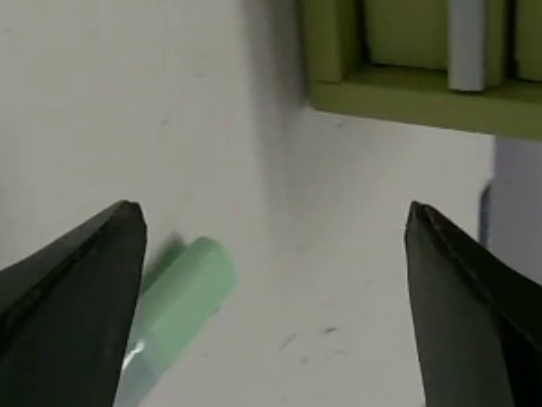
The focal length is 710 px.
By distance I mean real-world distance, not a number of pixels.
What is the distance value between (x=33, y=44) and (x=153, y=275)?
89 mm

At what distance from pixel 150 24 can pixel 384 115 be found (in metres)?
0.112

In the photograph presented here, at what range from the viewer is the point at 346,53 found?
0.286 metres

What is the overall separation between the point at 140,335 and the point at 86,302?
10.7cm

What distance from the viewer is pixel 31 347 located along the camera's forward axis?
0.303 feet

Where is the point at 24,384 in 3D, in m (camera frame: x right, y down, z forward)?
(-0.030, 0.022, 0.091)

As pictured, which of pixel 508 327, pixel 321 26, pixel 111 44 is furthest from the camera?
pixel 321 26

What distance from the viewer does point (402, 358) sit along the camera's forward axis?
0.474 metres

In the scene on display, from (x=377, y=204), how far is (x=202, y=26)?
0.187m

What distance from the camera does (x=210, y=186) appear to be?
25.5cm

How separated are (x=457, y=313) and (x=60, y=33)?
13.0cm

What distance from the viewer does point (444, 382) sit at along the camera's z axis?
0.114m

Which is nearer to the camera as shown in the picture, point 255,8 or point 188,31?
point 188,31

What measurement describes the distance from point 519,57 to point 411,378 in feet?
0.976

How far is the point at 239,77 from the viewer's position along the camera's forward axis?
0.257m

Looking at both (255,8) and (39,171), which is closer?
(39,171)

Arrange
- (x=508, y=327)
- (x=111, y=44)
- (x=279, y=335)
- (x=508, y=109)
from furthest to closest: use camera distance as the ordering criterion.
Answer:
1. (x=279, y=335)
2. (x=508, y=109)
3. (x=111, y=44)
4. (x=508, y=327)

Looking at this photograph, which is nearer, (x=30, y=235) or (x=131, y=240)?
(x=131, y=240)

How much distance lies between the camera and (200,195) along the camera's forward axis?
0.251 m

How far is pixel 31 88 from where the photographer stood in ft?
0.595

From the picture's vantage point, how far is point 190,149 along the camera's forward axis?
0.791 ft

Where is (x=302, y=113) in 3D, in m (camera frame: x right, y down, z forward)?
(0.014, -0.039, 0.303)

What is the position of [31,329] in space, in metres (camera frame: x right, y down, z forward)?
(-0.030, 0.016, 0.092)
